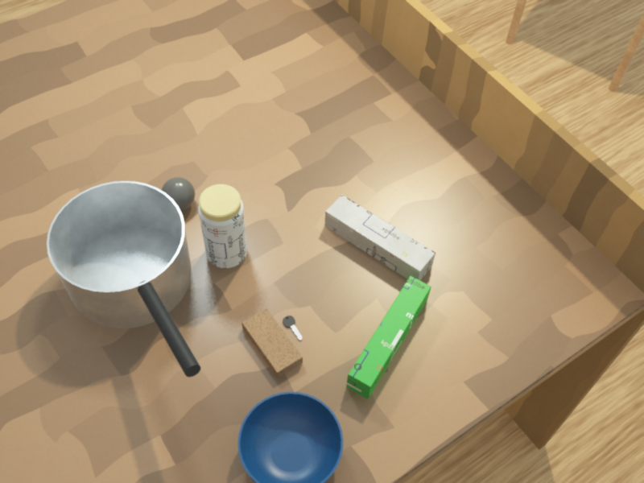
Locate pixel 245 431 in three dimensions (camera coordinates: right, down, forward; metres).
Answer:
(-0.104, 0.260, 1.028)

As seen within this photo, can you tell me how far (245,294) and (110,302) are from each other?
215mm

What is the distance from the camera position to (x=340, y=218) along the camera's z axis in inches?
48.31

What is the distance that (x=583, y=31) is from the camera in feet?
8.631

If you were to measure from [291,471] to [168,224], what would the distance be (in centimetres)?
44.3

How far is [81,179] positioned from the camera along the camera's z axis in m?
1.309

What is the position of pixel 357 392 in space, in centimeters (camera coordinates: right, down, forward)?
(5.2, 22.1, 109.5)

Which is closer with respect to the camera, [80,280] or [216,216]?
[216,216]

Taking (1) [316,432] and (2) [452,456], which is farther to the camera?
(2) [452,456]

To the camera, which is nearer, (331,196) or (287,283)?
(287,283)

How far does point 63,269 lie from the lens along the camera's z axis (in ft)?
3.808

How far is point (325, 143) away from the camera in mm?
1373

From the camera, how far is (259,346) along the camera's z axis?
111.5 centimetres

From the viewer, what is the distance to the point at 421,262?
1.184m

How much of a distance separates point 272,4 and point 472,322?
829 millimetres

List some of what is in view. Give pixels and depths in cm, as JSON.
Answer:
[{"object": "key", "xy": [291, 324], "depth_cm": 115.6}, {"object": "ball", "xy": [179, 191], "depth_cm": 123.4}, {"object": "box", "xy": [388, 337], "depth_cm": 110.2}]

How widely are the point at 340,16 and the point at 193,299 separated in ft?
2.394

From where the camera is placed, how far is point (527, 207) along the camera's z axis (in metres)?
1.304
